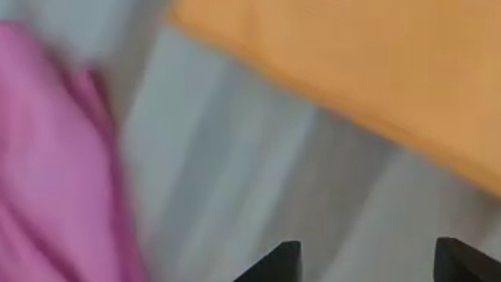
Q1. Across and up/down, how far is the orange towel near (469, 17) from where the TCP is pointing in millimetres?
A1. 40 mm to the right, then 49 mm up

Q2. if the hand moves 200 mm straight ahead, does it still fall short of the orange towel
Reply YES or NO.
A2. NO

